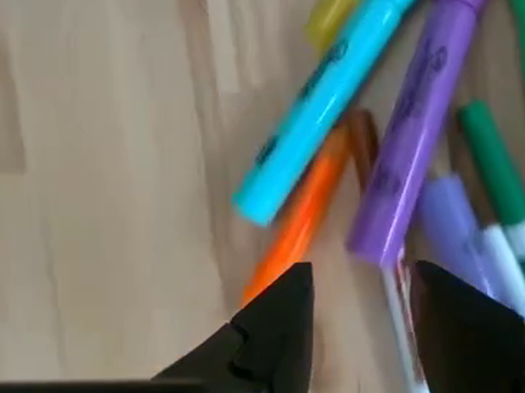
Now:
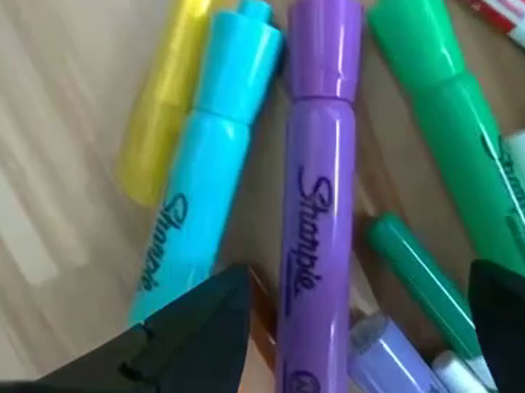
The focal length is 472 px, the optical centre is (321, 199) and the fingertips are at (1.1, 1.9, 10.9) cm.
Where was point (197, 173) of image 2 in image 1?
[359, 32]
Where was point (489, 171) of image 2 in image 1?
out of view
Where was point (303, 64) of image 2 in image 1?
out of view
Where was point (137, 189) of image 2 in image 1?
[314, 38]
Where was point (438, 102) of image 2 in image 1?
out of view
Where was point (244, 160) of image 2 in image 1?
[391, 34]
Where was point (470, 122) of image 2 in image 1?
out of view
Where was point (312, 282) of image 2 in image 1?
[416, 113]
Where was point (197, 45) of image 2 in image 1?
out of view
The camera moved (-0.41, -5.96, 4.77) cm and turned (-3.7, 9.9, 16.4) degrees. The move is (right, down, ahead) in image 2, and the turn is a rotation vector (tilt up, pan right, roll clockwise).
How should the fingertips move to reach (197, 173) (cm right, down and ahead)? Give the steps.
In image 1: (359, 32)
Lens distortion: small
With the camera's turn undone = (359, 32) rotated by (3.7, -9.9, -16.4) degrees = (223, 3)
Shift in y = 3 − 173 = -170 px
Pixels from centre = 3 − 199 = -196 px
Depth = (focal length × move down − pixels from centre × move ahead) ÷ shift = (472 × (-5.96) − (-196) × 4.77) ÷ (-170) = (-2813.12 − (-934.92)) ÷ (-170) = -1878.2 ÷ (-170) = 11.0 cm
Right of the camera = (x − centre x) × depth ÷ focal length = (197 − 321) × 11.0 ÷ 472 = -2.9 cm
Down from the camera = (y − centre y) × depth ÷ focal length = (173 − 199) × 11.0 ÷ 472 = -0.6 cm
From the fingertips = (right, down, depth) − fingertips = (-2.9, -0.6, 11.0) − (1.1, 1.9, 10.9) = (-4.0, -2.5, 0.1) cm
Is that point where the fingertips would close? no
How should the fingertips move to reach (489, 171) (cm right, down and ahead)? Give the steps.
In image 1: out of view, so can't triangulate
Estimated depth ≈ 11.3 cm
Right of the camera = (x − centre x) × depth ÷ focal length = (489 − 321) × 11.3 ÷ 472 = 4.0 cm
Down from the camera = (y − centre y) × depth ÷ focal length = (171 − 199) × 11.3 ÷ 472 = -0.7 cm
From the fingertips = (right, down, depth) − fingertips = (4.0, -0.7, 11.3) − (1.1, 1.9, 10.9) = (2.9, -2.6, 0.4) cm
Is that point where the fingertips would close? no
